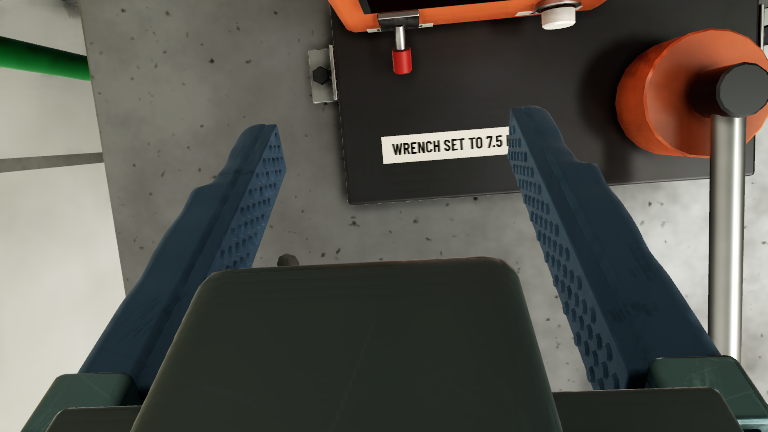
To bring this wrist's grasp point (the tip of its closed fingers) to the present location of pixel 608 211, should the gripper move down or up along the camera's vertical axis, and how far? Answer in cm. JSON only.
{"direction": "down", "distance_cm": 2.3}

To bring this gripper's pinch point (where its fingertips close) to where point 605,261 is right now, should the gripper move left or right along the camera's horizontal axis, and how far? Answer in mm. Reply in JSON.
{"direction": "right", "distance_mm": 37}

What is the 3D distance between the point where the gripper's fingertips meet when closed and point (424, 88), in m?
0.234

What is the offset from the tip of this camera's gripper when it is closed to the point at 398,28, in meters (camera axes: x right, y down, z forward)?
(0.006, -0.097, 0.175)

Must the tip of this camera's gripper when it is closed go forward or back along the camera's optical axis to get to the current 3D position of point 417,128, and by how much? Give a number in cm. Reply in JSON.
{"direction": "forward", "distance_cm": 22.7}

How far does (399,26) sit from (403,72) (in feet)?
0.097

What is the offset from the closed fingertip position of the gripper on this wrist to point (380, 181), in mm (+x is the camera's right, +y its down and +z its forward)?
(-6, -2, 234)

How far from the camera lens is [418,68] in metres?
0.387

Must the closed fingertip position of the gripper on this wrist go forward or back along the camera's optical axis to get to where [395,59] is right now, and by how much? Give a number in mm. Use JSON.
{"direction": "forward", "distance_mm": 186}

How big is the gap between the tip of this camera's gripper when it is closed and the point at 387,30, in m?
0.218

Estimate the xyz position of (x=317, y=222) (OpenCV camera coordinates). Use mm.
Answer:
(-54, 5, 429)

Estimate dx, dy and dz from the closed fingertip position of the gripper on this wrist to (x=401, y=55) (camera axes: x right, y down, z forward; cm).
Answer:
(0.8, -8.2, 18.2)

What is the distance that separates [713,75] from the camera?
30.5cm

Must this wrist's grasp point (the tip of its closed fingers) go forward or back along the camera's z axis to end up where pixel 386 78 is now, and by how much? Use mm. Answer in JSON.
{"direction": "forward", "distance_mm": 222}

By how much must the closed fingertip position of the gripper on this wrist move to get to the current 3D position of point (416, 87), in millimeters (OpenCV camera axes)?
(21, -70, 222)

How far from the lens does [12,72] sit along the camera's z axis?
101.3 cm

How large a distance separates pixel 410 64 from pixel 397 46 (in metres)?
0.015

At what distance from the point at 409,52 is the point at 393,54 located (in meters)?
0.011

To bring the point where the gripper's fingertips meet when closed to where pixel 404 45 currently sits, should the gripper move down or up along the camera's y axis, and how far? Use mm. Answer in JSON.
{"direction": "up", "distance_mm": 88}

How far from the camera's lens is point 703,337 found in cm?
8.1
